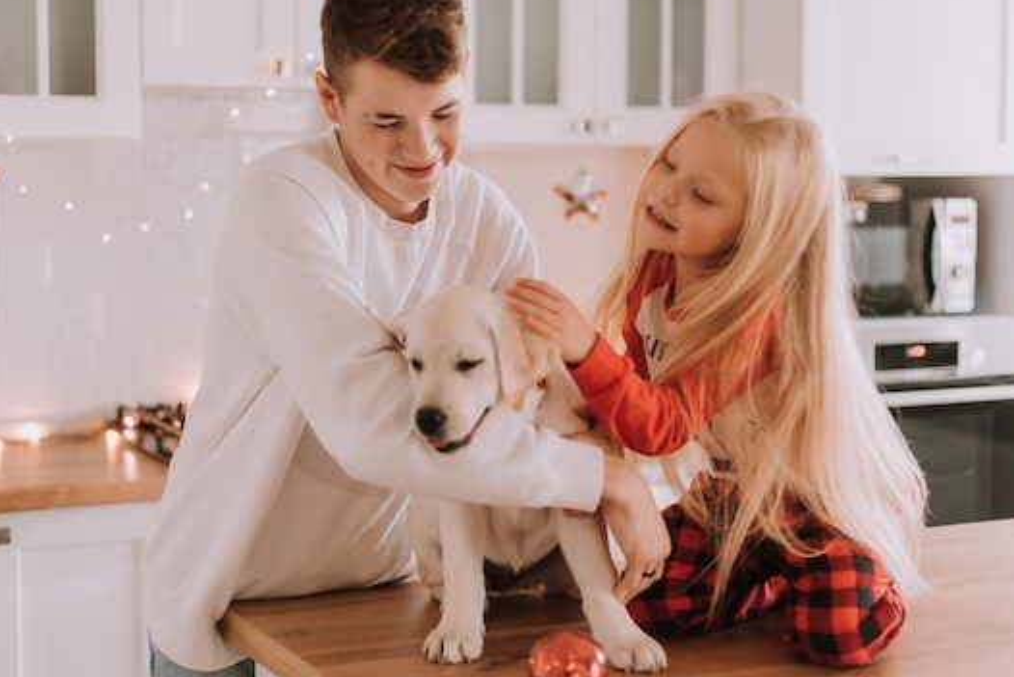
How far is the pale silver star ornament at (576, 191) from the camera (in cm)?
372.1
